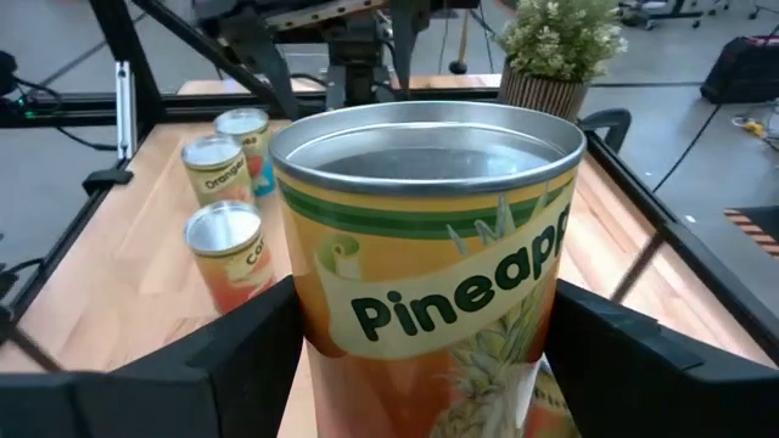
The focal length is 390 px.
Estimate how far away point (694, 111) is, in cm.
269.2
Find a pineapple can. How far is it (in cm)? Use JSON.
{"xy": [425, 268], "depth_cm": 6.7}
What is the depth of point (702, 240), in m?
1.723
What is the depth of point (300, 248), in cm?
7.8
